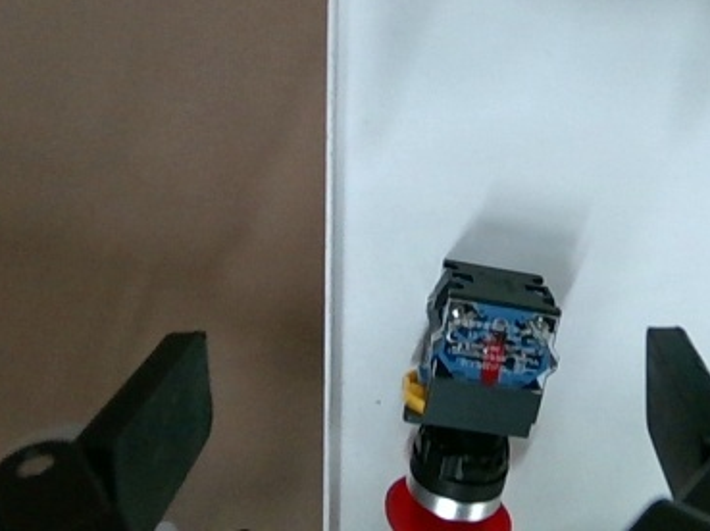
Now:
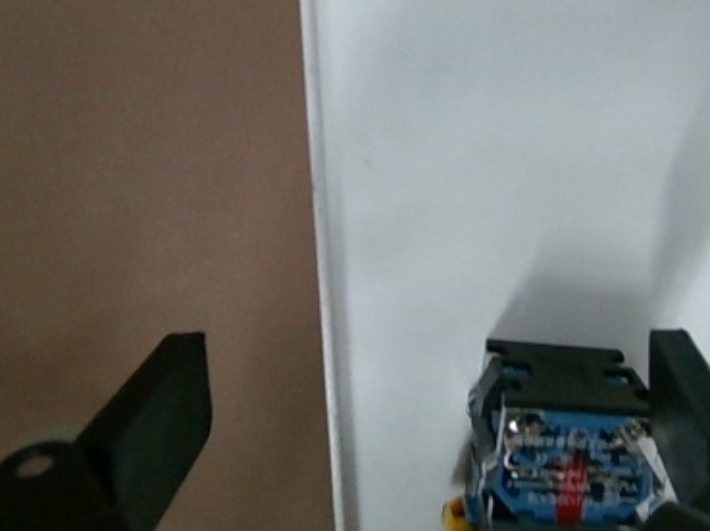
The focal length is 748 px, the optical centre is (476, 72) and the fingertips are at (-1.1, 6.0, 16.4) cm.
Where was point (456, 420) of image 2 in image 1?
[418, 316]
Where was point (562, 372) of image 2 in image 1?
[495, 282]
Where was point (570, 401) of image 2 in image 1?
[496, 298]
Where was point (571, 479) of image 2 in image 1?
[492, 352]
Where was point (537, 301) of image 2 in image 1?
[483, 234]
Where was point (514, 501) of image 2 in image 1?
[451, 363]
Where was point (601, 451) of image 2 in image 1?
[514, 334]
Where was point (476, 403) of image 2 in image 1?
[431, 301]
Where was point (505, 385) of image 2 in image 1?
[451, 285]
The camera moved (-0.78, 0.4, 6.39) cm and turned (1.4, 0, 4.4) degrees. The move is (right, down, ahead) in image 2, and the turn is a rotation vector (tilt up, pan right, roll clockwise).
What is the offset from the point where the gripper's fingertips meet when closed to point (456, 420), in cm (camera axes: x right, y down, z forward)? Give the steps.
In image 1: (418, 316)
Lens distortion: small
Without the rotation = (418, 316) rotated by (-1.4, 0, -4.4) degrees = (437, 340)
Parallax in y = 340 − 420 = -80 px
Pixels from centre = 340 − 72 = 268 px
Depth = (focal length × move down − pixels from centre × move ahead) / parallax = (748 × 0.4 − 268 × 6.39) / (-80) = (299.2 − 1712.52) / (-80) = -1413.32 / (-80) = 17.7 cm
Right of the camera = (x − centre x) × depth / focal length = (456 − 476) × 17.7 / 748 = -0.5 cm
Down from the camera = (y − centre y) × depth / focal length = (420 − 72) × 17.7 / 748 = 8.2 cm
Offset = (right, down, depth) − fingertips = (-0.5, 8.2, 17.7) − (-1.1, 6.0, 16.4) = (0.6, 2.2, 1.3) cm
Between the fingers? no
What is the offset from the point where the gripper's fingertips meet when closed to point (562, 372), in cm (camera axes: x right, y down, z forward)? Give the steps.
In image 1: (495, 282)
Lens distortion: small
Without the rotation = (495, 282) rotated by (-1.4, 0, -4.4) degrees = (512, 300)
Parallax in y = 300 − 372 = -72 px
Pixels from centre = 300 − 72 = 228 px
Depth = (focal length × move down − pixels from centre × move ahead) / parallax = (748 × 0.4 − 228 × 6.39) / (-72) = (299.2 − 1456.92) / (-72) = -1157.72 / (-72) = 16.1 cm
Right of the camera = (x − centre x) × depth / focal length = (562 − 476) × 16.1 / 748 = 1.9 cm
Down from the camera = (y − centre y) × depth / focal length = (372 − 72) × 16.1 / 748 = 6.5 cm
Offset = (right, down, depth) − fingertips = (1.9, 6.5, 16.1) − (-1.1, 6.0, 16.4) = (3.0, 0.5, -0.3) cm
Between the fingers? maybe
